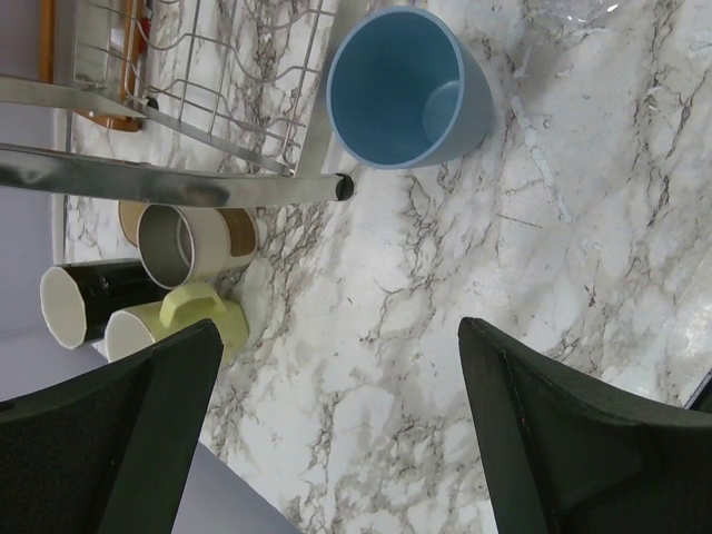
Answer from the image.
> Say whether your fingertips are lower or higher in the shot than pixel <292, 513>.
Higher.
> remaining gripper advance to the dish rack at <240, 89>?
310 mm.
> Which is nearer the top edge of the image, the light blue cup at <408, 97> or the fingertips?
The light blue cup at <408, 97>.
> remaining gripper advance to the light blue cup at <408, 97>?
197 mm.
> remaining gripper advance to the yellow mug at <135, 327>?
121 mm.
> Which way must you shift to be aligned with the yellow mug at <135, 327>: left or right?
Left.
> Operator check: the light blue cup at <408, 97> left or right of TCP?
Right.
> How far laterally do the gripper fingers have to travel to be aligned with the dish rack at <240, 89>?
Left: 101 mm.
